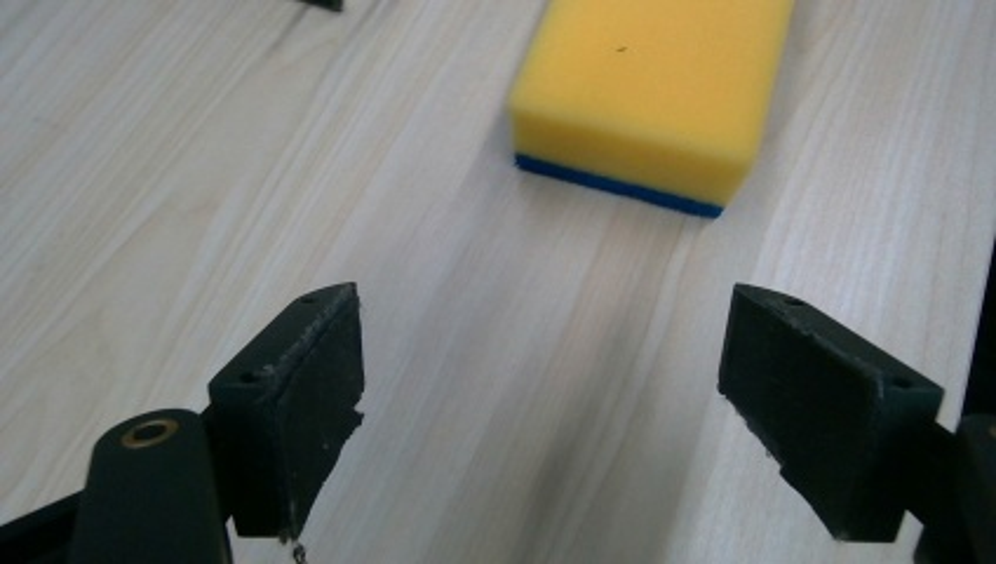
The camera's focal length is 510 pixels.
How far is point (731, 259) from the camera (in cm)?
15.8
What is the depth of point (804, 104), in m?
0.174
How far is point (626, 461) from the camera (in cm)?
14.2
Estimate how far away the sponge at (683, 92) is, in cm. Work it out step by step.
Physical size ~ 6.8 cm
Opposite edges: (528, 55), (768, 113)
Apparent size = sqrt((768 - 528)**2 + (113 - 55)**2) = 247 px
Depth = focal length * physical size / apparent size = 510 * 6.8 / 247 = 14.0 cm
